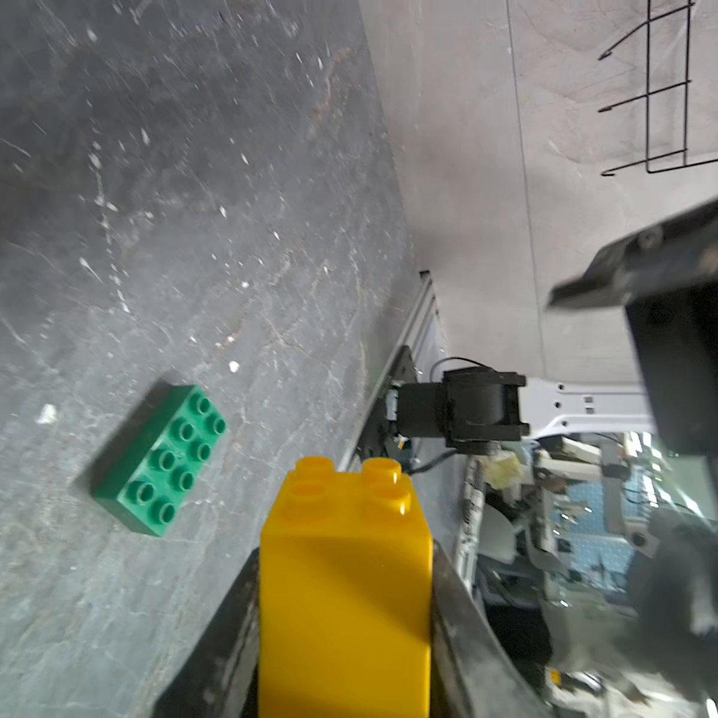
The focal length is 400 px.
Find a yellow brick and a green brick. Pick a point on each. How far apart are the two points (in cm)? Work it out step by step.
Yellow brick: at (347, 542), depth ~ 7.4 cm
Green brick: at (143, 487), depth ~ 18.2 cm
Difference in the image plane ~ 9.5 cm
Depth difference = 18.2 - 7.4 = 10.8 cm
Straight-line distance = sqrt(difference in the image plane**2 + depth difference**2) = sqrt(9.5**2 + 10.8**2) = 14.4 cm
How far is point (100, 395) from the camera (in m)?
0.19
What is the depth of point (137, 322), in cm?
20.7
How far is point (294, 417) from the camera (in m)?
0.33
